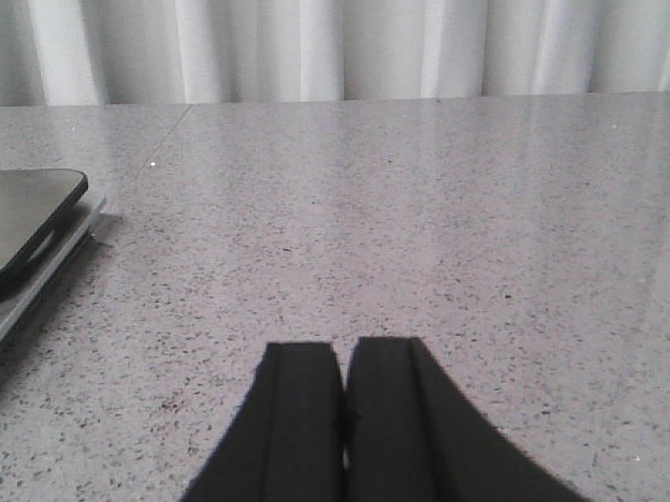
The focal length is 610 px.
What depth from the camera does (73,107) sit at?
0.672 meters

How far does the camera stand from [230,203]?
421 mm

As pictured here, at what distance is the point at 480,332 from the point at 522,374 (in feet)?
0.102

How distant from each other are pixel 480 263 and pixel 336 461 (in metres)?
0.275

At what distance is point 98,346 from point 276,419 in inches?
8.61

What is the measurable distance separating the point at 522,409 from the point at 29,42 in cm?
65.6

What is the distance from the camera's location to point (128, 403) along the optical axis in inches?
9.65

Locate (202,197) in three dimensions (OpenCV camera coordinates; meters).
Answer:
(-0.094, -0.038, 0.431)

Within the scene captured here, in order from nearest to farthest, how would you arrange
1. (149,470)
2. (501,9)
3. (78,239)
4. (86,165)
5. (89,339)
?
1. (149,470)
2. (89,339)
3. (78,239)
4. (86,165)
5. (501,9)

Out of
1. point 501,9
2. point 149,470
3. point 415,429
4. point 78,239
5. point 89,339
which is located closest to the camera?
point 415,429

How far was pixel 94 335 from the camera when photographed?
0.939 feet

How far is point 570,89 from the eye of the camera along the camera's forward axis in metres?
0.685

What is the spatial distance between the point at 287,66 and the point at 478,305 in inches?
18.11

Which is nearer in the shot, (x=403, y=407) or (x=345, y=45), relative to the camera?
(x=403, y=407)

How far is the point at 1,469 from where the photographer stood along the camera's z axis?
0.217 meters

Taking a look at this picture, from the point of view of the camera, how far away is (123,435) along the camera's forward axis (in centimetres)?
23.0

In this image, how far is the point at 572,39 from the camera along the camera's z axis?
0.661m

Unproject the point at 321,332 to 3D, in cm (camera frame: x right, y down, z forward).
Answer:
(-0.6, 3.8, 28.4)

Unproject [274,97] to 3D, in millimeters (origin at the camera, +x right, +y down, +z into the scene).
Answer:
(-69, -176, 691)

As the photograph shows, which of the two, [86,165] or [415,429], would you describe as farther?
[86,165]

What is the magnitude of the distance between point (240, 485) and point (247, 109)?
61.1cm

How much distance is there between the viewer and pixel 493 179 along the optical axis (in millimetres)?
451

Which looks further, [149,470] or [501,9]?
[501,9]
